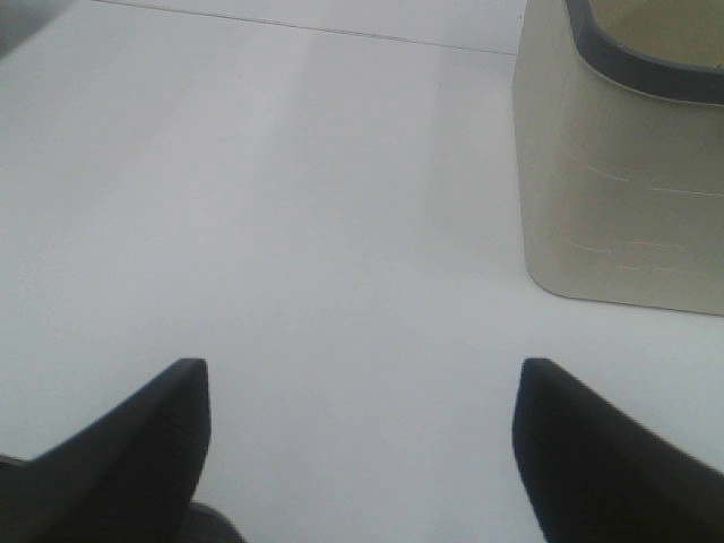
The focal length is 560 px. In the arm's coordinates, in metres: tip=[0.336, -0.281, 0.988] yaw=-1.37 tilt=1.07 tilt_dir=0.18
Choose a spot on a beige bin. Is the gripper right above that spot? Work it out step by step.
Beige bin: pixel (621, 205)
Spot straight below the gripper: below the picture
Error right in the picture ≈ 0.169 m
Error up in the picture ≈ 0.194 m
Picture right, in the arm's axes = (cos(yaw), sin(yaw)) = (cos(-1.37), sin(-1.37)) = (0.199, -0.980)
Picture up, in the arm's axes = (-sin(yaw), cos(yaw)) = (0.980, 0.199)
Move = error right × picture right + error up × picture up = 0.169 × (0.199, -0.980) + 0.194 × (0.980, 0.199) = (0.224, -0.127) m
Goal = tip + move = (0.336, -0.281) + (0.224, -0.127) = (0.560, -0.408) m
Length of the move = √(0.224² + (-0.127)²) = 0.257 m
Lined up (within 0.02 m)? 0.257 ≥ 0.02, so no
